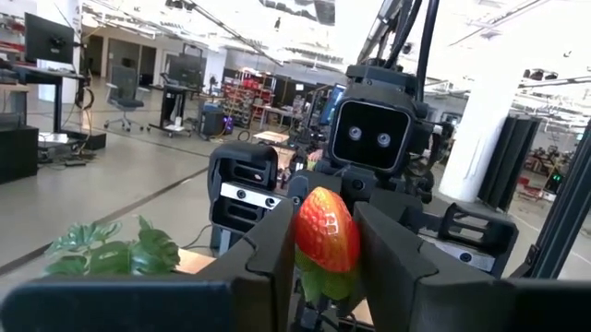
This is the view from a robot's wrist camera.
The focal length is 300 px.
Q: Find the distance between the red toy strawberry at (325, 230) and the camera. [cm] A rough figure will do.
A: It's roughly 9 centimetres from the lens.
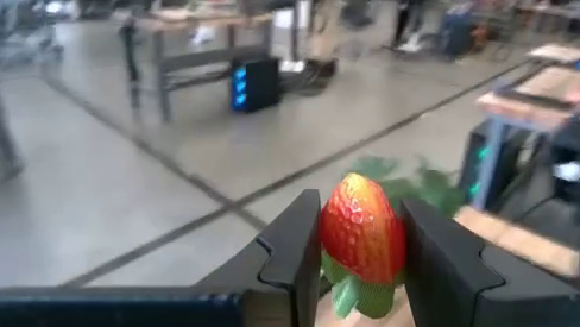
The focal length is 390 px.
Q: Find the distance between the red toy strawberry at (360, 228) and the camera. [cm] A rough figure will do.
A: It's roughly 9 centimetres from the lens.
